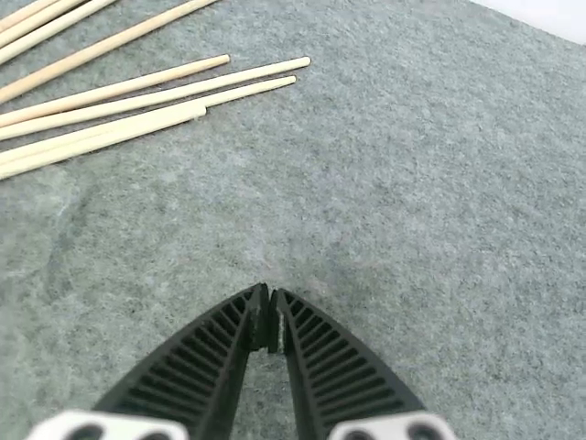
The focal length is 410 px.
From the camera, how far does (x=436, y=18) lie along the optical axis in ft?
1.104

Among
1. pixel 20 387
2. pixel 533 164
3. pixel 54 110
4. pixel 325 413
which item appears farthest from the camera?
pixel 533 164

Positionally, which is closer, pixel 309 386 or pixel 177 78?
pixel 309 386

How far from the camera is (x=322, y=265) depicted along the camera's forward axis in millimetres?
200

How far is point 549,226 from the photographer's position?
25.5 centimetres

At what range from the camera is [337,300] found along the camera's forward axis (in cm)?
19.4

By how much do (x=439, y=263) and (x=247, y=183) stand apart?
10.9cm

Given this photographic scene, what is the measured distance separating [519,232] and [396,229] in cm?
8.3

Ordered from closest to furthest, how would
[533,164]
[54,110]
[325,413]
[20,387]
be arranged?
[325,413] → [20,387] → [54,110] → [533,164]

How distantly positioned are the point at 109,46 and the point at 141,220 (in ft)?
0.349

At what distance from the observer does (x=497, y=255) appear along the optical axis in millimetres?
234

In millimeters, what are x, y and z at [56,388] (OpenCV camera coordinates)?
(-83, 61, 149)

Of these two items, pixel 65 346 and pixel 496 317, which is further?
pixel 496 317

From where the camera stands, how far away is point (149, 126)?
0.681 feet

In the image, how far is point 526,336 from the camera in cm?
21.4

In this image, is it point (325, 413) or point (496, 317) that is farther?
point (496, 317)

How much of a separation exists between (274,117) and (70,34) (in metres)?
0.119

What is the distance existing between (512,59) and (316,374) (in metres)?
0.339

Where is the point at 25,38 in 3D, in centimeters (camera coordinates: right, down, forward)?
(-13.5, -9.3, 21.3)

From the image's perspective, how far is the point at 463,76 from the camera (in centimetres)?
30.6

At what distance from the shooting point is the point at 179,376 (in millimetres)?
92

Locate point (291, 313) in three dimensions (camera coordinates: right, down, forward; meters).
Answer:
(0.001, 0.028, 0.123)

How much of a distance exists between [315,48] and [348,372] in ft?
0.768
